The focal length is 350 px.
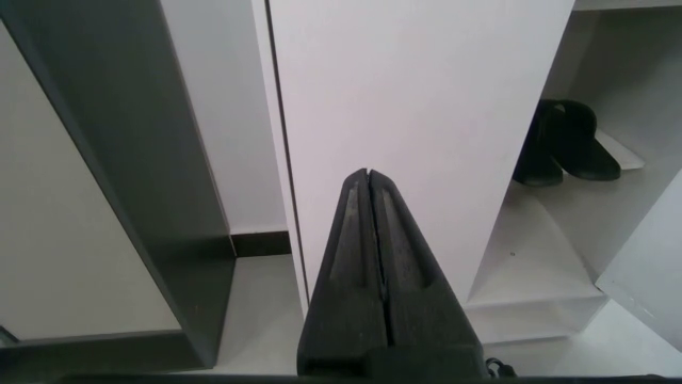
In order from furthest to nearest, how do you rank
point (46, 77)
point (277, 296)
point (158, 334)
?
1. point (277, 296)
2. point (158, 334)
3. point (46, 77)

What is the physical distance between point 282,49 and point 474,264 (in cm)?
36.1

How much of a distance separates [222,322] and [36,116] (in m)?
0.474

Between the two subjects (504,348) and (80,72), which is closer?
(80,72)

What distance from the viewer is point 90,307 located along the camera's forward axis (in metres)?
0.457

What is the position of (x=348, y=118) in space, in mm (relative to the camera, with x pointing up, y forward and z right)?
(72, 316, 8)

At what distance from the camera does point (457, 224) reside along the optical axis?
0.414 m

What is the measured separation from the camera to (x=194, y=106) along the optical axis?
1.873ft

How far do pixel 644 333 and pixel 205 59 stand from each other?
2.941ft

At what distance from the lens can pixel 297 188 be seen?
1.191ft

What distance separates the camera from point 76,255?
396 mm

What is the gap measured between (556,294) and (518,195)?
237 mm

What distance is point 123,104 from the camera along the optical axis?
37.6 cm

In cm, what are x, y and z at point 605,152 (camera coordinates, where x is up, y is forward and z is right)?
(6.1, 45.3, 35.2)

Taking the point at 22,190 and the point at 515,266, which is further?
the point at 515,266

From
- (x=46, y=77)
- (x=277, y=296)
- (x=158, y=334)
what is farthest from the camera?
(x=277, y=296)

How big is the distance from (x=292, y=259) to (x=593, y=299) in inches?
22.27

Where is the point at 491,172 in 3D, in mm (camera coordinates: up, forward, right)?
(27, 368, 162)

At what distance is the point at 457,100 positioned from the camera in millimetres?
313

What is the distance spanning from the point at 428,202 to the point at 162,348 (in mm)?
469

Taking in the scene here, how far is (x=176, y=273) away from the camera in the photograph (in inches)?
19.00

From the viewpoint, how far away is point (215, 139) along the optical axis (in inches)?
24.02

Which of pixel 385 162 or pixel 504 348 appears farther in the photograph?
pixel 504 348
